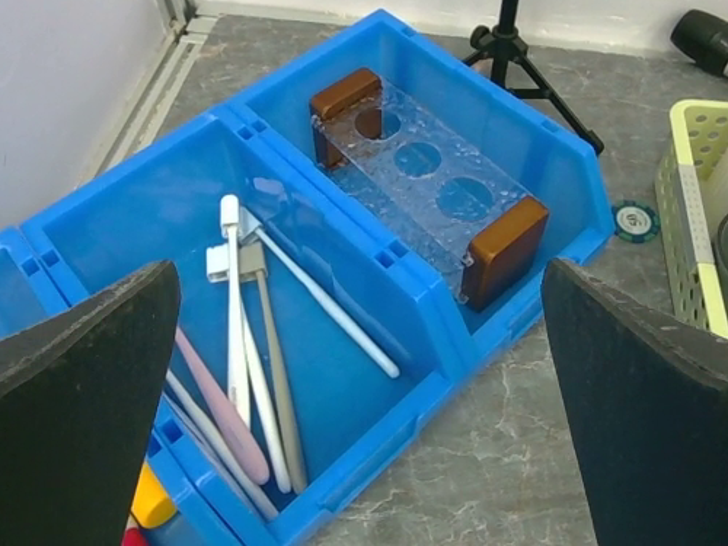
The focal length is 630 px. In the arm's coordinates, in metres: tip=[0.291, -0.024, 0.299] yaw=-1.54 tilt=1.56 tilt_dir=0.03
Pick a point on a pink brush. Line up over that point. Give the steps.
Pink brush: pixel (236, 433)
Where the gripper would land: (372, 531)
Error right in the image ≈ -0.083 m
Error up in the image ≈ 0.052 m
Image right, in the arm's axes = (cos(yaw), sin(yaw)) = (cos(-1.54), sin(-1.54)) = (0.031, -1.000)
Image up, in the arm's axes = (-sin(yaw), cos(yaw)) = (1.000, 0.031)
Move = error right × image right + error up × image up = -0.083 × (0.031, -1.000) + 0.052 × (1.000, 0.031) = (0.049, 0.085) m
New position = tip + move = (0.291, -0.024) + (0.049, 0.085) = (0.340, 0.061) m
Distance to move = √(0.049² + 0.085²) = 0.098 m
Lined up before the move (within 0.02 m)? 0.098 ≥ 0.02, so no
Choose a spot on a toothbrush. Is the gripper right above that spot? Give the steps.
Toothbrush: pixel (236, 357)
Where the gripper would land: (372, 531)
Error right in the image ≈ -0.090 m
Error up in the image ≈ 0.103 m
Image right, in the arm's axes = (cos(yaw), sin(yaw)) = (cos(-1.54), sin(-1.54)) = (0.031, -1.000)
Image up, in the arm's axes = (-sin(yaw), cos(yaw)) = (1.000, 0.031)
Move = error right × image right + error up × image up = -0.090 × (0.031, -1.000) + 0.103 × (1.000, 0.031) = (0.100, 0.093) m
New position = tip + move = (0.291, -0.024) + (0.100, 0.093) = (0.391, 0.069) m
Distance to move = √(0.100² + 0.093²) = 0.137 m
Lined up (within 0.02 m)? 0.137 ≥ 0.02, so no
